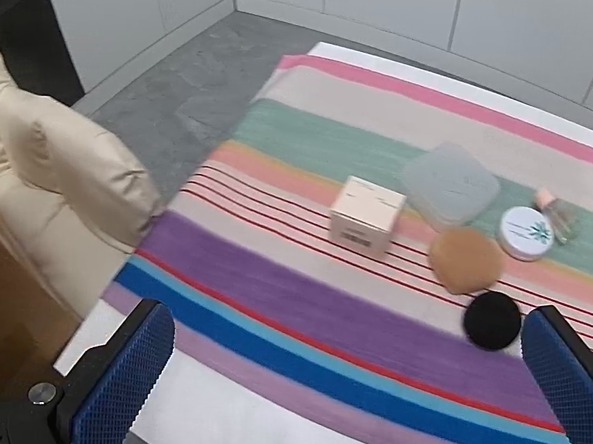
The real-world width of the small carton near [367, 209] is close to 5.4 centimetres.
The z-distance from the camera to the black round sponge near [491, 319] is 32.5 centimetres.
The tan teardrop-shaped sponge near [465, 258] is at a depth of 35.8 centimetres.
